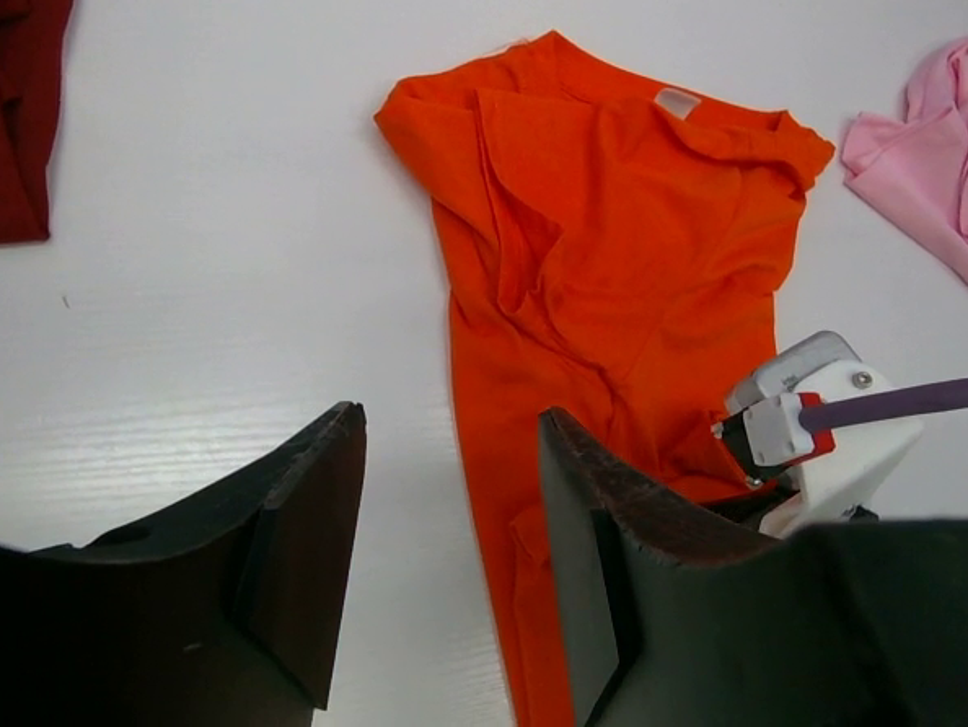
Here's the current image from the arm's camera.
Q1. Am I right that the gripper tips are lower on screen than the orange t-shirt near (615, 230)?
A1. yes

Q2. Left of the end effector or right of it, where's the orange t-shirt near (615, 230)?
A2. right

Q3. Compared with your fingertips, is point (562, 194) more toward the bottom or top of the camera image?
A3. top

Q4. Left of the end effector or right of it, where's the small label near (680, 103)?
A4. right

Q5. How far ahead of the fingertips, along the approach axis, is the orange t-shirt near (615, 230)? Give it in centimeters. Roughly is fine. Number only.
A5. 21

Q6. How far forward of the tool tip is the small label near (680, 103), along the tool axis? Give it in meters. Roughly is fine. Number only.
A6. 0.29

